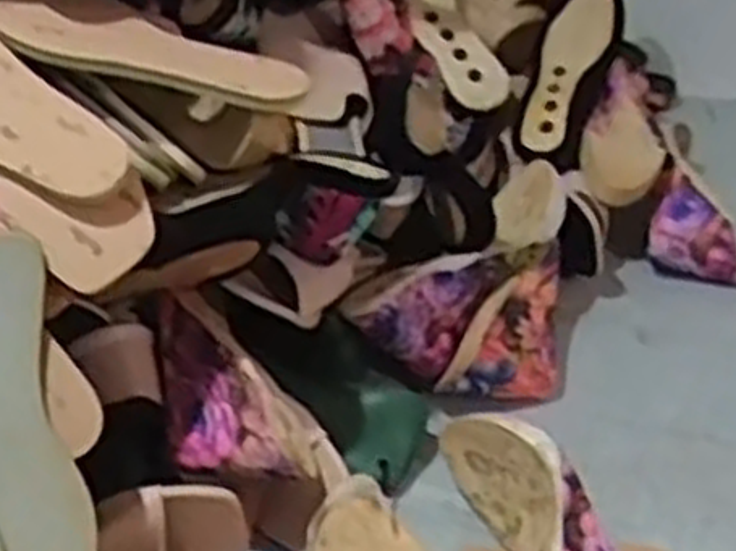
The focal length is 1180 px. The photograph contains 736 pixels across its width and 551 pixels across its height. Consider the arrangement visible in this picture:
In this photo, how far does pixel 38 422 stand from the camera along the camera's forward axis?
0.699 m

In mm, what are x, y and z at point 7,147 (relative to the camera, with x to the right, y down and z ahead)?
(-227, -80, 743)

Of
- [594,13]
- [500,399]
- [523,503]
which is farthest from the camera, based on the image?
[594,13]

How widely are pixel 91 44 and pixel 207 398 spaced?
0.818ft

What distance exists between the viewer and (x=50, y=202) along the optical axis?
0.739 meters

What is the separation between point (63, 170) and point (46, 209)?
0.028 m

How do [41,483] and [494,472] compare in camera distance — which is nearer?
[41,483]

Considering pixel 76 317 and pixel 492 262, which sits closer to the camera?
pixel 76 317

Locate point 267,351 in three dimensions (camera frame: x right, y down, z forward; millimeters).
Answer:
(-76, 58, 897)

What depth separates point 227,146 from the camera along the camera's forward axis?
0.837 meters

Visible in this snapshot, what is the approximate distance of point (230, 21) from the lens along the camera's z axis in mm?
959

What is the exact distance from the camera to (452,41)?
3.899 feet

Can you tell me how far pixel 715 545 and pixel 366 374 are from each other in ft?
0.968

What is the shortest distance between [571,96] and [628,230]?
0.457ft

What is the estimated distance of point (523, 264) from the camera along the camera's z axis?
0.975 meters

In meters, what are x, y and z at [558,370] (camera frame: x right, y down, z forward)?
(0.155, 0.077, 0.953)

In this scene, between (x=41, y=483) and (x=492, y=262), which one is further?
(x=492, y=262)

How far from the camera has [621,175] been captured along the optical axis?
43.20 inches

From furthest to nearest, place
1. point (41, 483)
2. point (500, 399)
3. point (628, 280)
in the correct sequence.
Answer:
1. point (628, 280)
2. point (500, 399)
3. point (41, 483)

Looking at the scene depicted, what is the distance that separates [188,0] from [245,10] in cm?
5.1

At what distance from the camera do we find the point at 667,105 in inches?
54.69

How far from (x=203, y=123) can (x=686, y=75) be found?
2.447 feet

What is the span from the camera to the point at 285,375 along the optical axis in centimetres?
89.5
